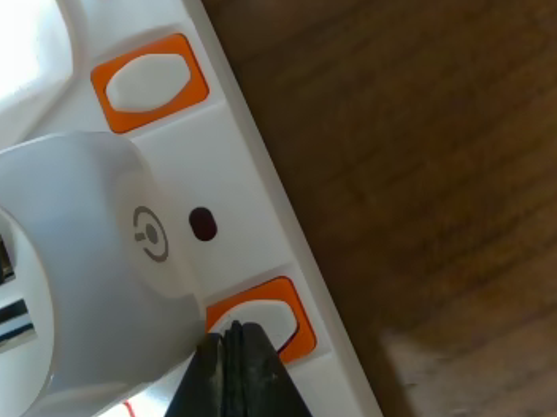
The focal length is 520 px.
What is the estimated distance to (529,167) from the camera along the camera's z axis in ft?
0.36

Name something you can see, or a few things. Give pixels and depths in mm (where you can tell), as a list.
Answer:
- white adapter (13, 300): 73 mm
- orange-framed switch (265, 317)

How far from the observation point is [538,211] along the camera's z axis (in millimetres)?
111

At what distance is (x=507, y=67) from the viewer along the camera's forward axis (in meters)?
0.11

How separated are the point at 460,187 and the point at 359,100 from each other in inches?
1.12

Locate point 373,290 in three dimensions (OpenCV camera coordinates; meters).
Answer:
(0.021, 0.018, 0.119)

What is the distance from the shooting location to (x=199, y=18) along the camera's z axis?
0.11 meters

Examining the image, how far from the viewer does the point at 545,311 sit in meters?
0.11

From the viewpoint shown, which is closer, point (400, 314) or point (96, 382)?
point (96, 382)

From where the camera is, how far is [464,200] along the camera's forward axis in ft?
0.37

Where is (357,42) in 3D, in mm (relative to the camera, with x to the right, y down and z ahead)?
(17, -37, 116)

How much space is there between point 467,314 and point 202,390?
6.5 centimetres

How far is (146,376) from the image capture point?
8.1cm

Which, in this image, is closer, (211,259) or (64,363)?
(64,363)

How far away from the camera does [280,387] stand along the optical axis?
71 millimetres

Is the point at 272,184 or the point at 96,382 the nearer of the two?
the point at 96,382

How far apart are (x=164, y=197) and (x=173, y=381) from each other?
36 millimetres

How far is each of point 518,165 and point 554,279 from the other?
0.078ft
